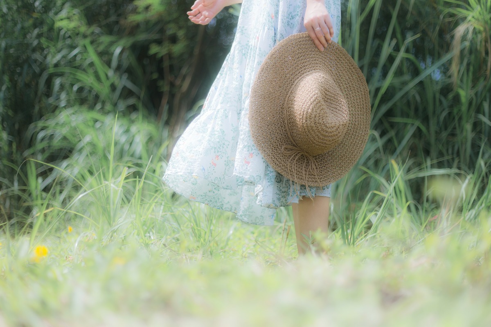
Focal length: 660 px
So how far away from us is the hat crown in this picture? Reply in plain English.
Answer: The camera's distance to the hat crown comes out to 5.3 ft.
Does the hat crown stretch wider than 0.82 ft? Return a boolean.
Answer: false
